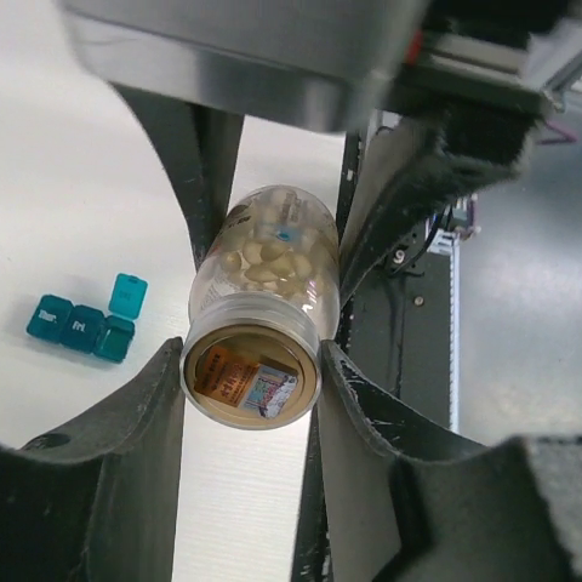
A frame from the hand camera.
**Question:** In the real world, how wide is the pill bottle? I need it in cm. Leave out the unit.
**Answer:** 5.0

